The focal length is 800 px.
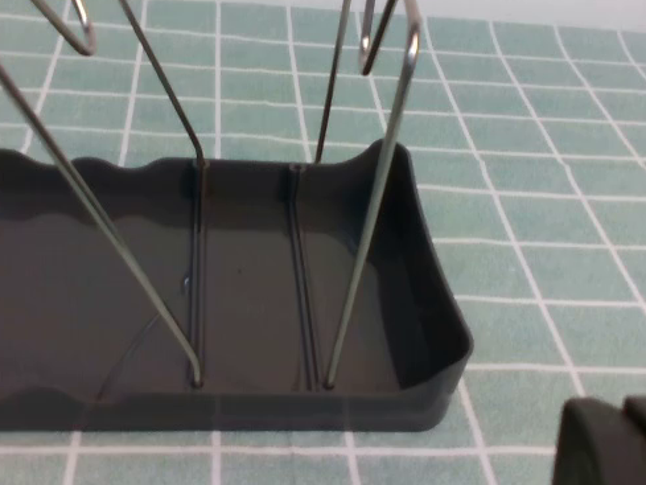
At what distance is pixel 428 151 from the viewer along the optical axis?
0.57 m

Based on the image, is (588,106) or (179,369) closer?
(179,369)

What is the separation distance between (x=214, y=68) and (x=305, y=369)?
0.30 metres

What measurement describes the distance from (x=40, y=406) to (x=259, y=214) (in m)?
0.18

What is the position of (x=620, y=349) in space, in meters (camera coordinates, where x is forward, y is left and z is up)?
(0.458, -0.166, -0.060)

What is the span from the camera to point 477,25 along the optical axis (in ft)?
2.42

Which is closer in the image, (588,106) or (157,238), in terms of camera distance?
(157,238)

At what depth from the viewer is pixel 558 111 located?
64.5 cm

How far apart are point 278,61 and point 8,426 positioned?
37.5cm

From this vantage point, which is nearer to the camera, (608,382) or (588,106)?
(608,382)

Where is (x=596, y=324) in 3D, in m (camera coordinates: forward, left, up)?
(0.469, -0.157, -0.047)

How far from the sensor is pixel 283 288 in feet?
1.46

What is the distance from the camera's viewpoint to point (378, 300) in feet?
1.47

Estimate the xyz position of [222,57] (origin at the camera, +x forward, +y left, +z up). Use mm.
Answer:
(626, 79, 145)

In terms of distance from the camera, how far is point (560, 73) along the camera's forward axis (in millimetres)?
694

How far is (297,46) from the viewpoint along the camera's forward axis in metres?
0.66

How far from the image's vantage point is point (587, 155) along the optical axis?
1.982 ft

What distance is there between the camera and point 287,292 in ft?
1.46

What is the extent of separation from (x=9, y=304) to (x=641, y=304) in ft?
1.18

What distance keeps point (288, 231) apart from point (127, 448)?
0.17m

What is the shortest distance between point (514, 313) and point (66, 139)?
0.30m
